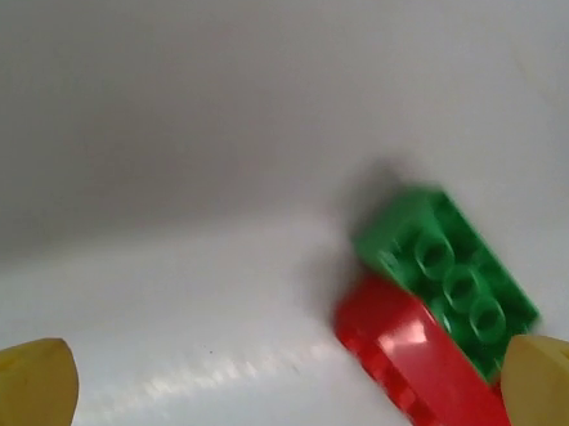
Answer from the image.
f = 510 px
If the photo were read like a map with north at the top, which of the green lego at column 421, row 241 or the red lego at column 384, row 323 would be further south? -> the red lego
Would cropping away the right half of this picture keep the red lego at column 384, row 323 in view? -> no
